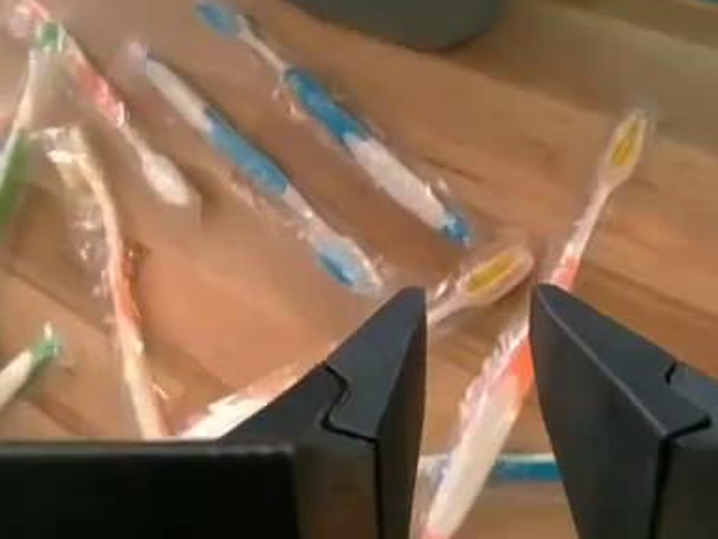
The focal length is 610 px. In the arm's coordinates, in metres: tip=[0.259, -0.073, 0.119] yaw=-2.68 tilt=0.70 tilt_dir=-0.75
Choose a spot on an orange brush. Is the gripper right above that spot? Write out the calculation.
Orange brush: at (500, 397)
Where the gripper would land: (556, 344)
Offset right in the image ~ -0.019 m
Offset up in the image ~ -0.018 m
Image right, in the arm's axes = (cos(yaw), sin(yaw)) = (cos(-2.68), sin(-2.68)) = (-0.895, -0.445)
Image up, in the arm's axes = (-sin(yaw), cos(yaw)) = (0.445, -0.895)
Move = offset right * image right + offset up * image up = -0.019 * (-0.895, -0.445) + (-0.018) * (0.445, -0.895) = (0.009, 0.025) m
Target = tip + move = (0.259, -0.073) + (0.009, 0.025) = (0.268, -0.048) m
Length of the move = sqrt(0.009**2 + 0.025**2) = 0.027 m
Lined up (within 0.02 m)? 0.027 >= 0.02, so no
